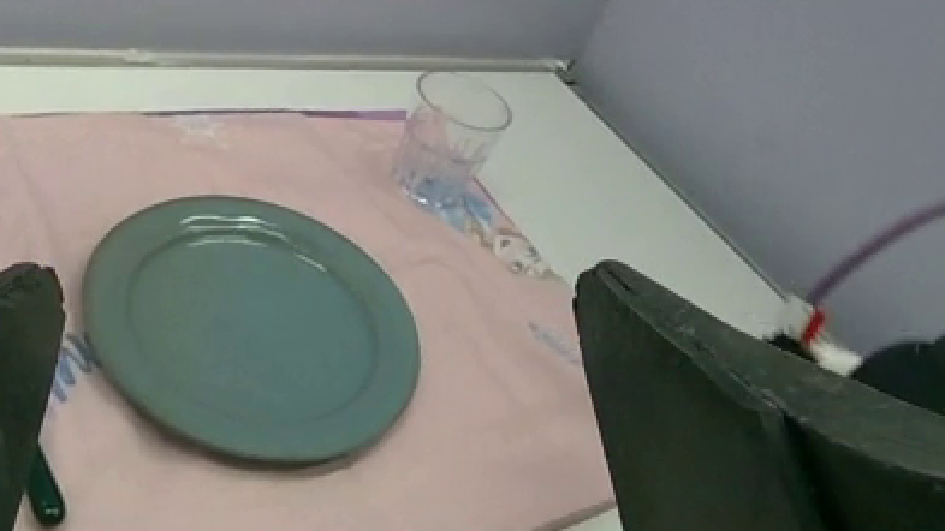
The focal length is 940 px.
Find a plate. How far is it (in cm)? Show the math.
Position in the image: (256, 330)
Edges: (92, 253), (404, 408)
Span in the image = sqrt((404 - 92)^2 + (408 - 253)^2) = 348 px
Actual span: about 22.0 cm
Distance from the camera = focal length * actual span / span in the image = 940 * 22.0 / 348 = 59.4 cm
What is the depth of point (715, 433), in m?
0.10
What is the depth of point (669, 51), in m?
1.03
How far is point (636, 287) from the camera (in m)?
0.13
